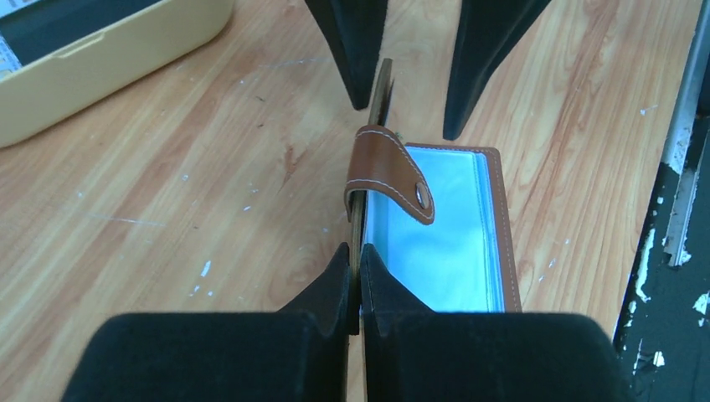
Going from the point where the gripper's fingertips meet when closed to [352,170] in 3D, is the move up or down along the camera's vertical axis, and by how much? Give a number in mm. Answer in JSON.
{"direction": "up", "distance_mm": 29}

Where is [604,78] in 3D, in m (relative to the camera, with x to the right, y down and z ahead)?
(0.166, -0.086, 0.244)

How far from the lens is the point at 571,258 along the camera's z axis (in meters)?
0.205

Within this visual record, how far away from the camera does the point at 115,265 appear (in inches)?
7.41

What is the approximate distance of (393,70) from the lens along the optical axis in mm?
235

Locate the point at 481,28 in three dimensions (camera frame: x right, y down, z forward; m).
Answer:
(0.033, -0.048, 0.098)

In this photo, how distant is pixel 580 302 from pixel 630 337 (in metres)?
0.032

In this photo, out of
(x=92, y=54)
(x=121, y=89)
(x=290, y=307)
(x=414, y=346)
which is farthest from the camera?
(x=121, y=89)

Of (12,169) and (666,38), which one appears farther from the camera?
(666,38)

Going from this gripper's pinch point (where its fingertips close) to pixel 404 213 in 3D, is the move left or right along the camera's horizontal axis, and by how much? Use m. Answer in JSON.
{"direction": "right", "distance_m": 0.025}

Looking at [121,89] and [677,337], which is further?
[121,89]

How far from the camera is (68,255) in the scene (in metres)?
0.188

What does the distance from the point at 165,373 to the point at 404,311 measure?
0.058 m

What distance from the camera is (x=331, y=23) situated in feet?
0.395

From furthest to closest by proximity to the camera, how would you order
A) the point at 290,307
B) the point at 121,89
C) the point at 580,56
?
the point at 580,56, the point at 121,89, the point at 290,307

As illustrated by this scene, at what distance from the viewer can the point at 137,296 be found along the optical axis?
18.4cm

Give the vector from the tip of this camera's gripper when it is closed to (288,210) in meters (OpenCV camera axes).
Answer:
(-0.040, -0.015, 0.054)

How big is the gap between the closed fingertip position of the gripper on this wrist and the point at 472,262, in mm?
78

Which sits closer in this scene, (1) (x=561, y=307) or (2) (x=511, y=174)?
(1) (x=561, y=307)

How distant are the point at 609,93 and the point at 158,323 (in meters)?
0.292

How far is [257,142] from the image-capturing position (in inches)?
8.42

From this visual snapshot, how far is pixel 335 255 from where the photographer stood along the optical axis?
127mm

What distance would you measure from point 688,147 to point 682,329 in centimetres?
11.8

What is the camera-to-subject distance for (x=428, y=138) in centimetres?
22.2

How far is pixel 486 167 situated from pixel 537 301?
0.265 feet

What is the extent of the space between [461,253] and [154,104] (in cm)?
20.1

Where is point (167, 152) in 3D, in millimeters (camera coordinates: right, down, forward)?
(-112, -30, 208)
